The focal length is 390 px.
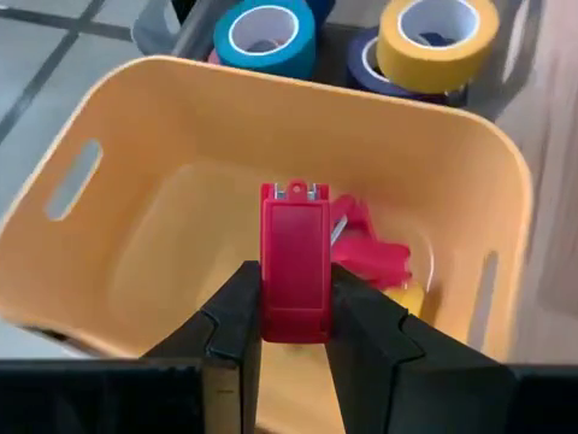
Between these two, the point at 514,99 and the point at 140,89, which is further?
the point at 514,99

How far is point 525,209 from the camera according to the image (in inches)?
5.67

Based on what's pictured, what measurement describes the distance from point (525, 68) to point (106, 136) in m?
0.269

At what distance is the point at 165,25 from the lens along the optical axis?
23.4 centimetres

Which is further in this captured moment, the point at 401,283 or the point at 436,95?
the point at 436,95

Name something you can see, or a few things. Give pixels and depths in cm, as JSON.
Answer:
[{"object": "orange bin", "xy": [110, 217], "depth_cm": 22.0}, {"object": "small red stapler remover", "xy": [295, 261], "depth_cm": 9.4}]

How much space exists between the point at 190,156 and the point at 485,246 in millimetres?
176

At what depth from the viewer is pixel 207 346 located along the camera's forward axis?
0.061 metres

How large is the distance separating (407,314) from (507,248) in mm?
90

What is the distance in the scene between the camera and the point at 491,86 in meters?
0.265

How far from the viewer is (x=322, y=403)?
0.621ft

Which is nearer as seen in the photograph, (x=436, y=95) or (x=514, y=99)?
(x=436, y=95)

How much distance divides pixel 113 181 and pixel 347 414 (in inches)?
7.33

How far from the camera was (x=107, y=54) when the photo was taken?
5.217 ft

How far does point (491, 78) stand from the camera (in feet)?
0.878

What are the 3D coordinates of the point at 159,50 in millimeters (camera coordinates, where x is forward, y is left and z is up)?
(232, 79, 102)

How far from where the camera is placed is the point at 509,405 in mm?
38

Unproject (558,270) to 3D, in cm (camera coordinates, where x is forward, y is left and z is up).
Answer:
(21.3, -14.0, -2.8)
